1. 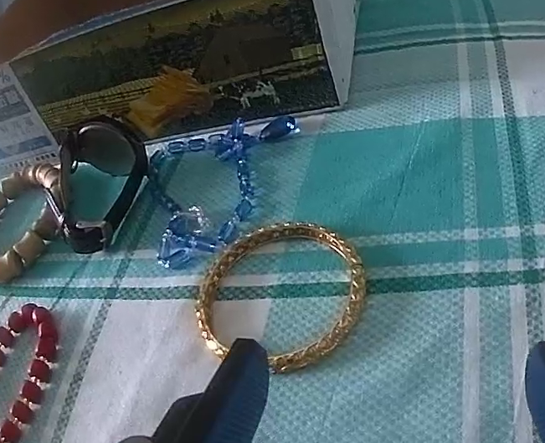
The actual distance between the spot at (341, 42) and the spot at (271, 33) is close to 3.6 cm.
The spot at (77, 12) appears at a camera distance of 44.5 cm.
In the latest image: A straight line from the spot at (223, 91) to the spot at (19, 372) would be 17.3 cm long.
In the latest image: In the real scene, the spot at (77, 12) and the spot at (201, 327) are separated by 38.6 cm, point to point.
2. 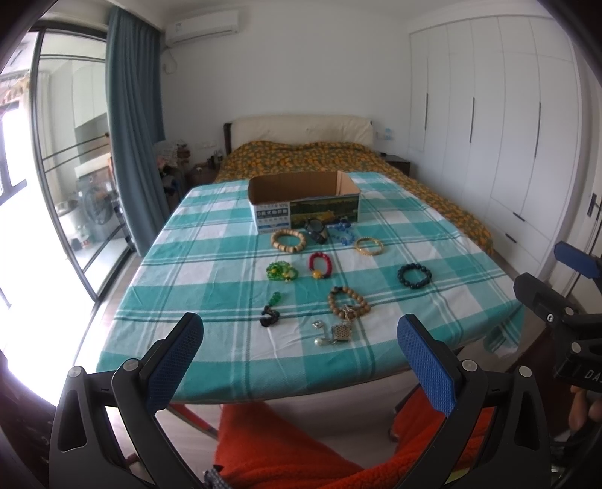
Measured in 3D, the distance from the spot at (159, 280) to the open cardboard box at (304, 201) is 38.0 cm.
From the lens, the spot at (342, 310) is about 35.4 cm away.
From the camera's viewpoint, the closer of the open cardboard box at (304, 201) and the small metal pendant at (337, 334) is the small metal pendant.
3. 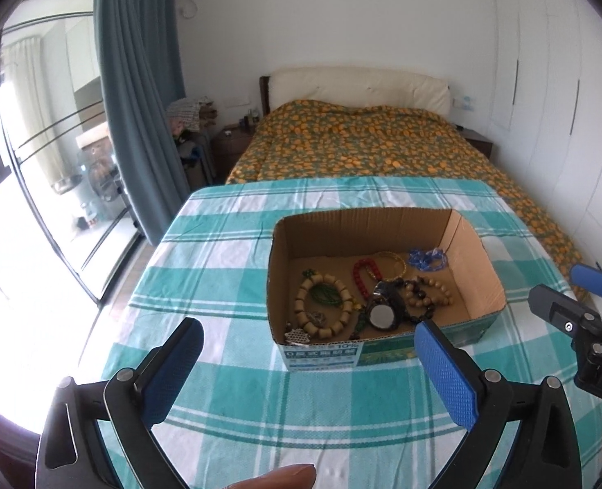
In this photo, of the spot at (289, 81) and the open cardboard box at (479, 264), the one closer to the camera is the open cardboard box at (479, 264).
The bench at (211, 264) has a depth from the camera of 43.3 cm.
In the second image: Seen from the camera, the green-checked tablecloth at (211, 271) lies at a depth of 45.8 cm.
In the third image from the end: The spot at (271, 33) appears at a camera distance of 23.9 cm.
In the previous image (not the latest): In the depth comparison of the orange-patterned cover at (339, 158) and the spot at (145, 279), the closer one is the spot at (145, 279).
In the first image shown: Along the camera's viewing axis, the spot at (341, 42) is 24.7 cm out.
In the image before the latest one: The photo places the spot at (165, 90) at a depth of 191.5 cm.
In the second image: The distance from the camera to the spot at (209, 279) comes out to 43.6 cm.
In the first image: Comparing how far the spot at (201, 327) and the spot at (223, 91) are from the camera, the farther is the spot at (223, 91).
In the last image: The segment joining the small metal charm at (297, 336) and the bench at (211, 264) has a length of 21.9 cm.
